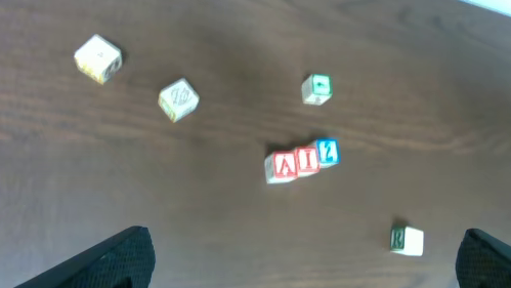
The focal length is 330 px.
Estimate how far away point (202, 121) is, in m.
0.394
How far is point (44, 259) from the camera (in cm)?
29.4
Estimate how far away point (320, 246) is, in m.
0.411
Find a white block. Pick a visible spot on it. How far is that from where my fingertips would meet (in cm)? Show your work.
Where the fingertips would meet: at (299, 245), depth ≈ 9.5 cm
White block: at (316, 85), depth ≈ 44.6 cm
Ahead = object depth - fingertip depth = 44.6 - 9.5 = 35.1 cm
Right of the fingertips ≈ 1.9 cm
Down from the fingertips ≈ -9.0 cm
Total distance = √(ahead² + right² + down²) = √(35.1² + 1.9² + (-9.0)²) = 36.3 cm
